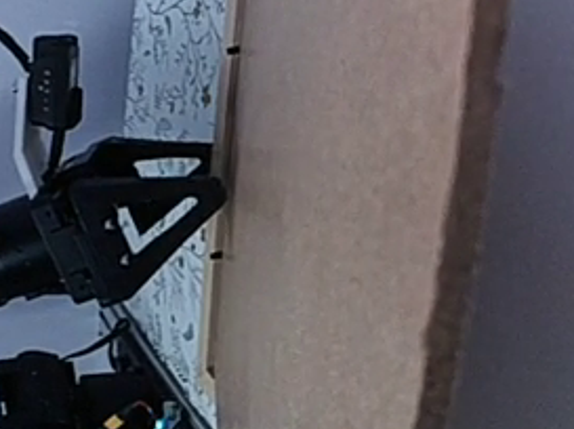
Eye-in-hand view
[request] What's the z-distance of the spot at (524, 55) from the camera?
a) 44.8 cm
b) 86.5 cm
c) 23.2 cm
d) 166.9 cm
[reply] c
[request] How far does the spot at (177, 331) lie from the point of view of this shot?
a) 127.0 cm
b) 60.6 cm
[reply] b
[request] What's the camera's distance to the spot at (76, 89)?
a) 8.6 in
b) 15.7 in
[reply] b
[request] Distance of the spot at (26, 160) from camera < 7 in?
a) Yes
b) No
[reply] b
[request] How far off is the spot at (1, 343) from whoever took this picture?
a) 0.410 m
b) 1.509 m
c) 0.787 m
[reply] c
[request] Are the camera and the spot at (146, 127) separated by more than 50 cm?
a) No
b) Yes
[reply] b
